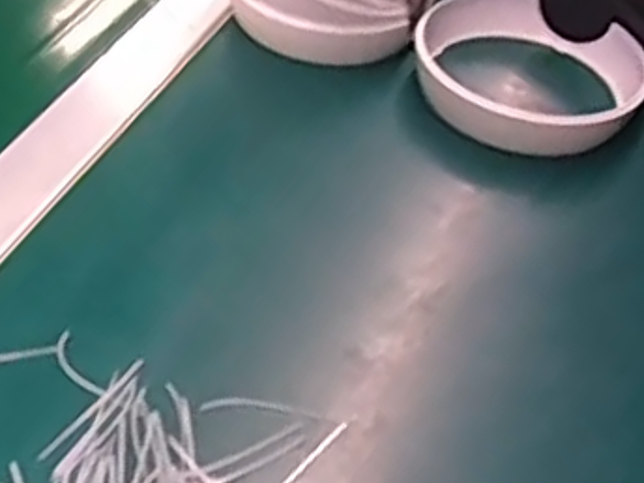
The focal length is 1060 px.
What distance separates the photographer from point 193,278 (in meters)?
0.44

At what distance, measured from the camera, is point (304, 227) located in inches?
18.70

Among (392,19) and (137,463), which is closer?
(137,463)

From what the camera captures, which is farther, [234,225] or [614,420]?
[234,225]

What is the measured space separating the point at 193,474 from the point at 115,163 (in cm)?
17.5

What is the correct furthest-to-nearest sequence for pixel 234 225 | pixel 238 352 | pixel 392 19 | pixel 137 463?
pixel 392 19 > pixel 234 225 > pixel 238 352 > pixel 137 463

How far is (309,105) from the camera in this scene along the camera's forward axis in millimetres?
559

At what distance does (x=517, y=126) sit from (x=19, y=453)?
0.914 feet

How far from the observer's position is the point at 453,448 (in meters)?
0.40

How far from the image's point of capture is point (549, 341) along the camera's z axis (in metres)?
0.45

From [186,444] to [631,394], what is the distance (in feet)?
0.59

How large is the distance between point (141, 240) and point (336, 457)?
0.13 metres

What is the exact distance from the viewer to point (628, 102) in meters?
0.53

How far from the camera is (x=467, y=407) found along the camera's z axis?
41.7cm

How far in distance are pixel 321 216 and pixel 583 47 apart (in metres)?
0.20

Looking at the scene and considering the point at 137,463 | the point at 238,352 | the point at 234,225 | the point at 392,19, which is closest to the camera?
the point at 137,463

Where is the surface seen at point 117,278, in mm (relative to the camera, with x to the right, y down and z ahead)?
(-85, 15, 437)

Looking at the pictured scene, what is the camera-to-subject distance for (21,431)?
38.1cm

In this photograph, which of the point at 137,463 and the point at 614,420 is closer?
the point at 137,463

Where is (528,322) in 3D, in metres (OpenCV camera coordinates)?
(0.085, 0.033, 0.450)

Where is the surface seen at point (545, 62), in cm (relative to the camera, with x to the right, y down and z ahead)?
(12.5, -10.0, 60.2)

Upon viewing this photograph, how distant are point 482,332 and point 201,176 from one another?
0.15 meters

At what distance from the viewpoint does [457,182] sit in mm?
522
